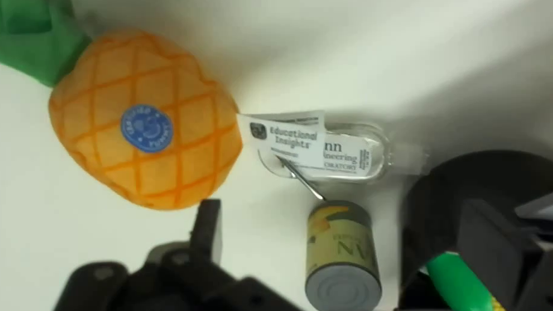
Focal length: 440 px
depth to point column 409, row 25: 24.3cm
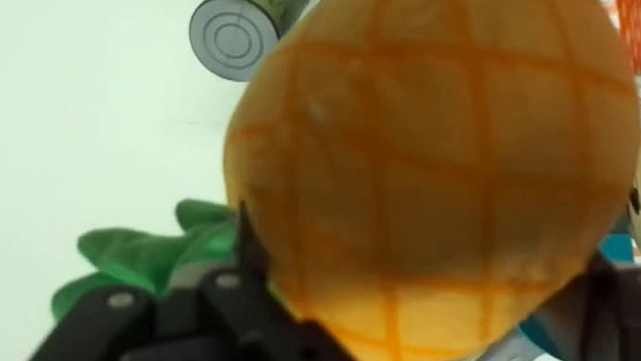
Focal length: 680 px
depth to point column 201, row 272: 12.9cm
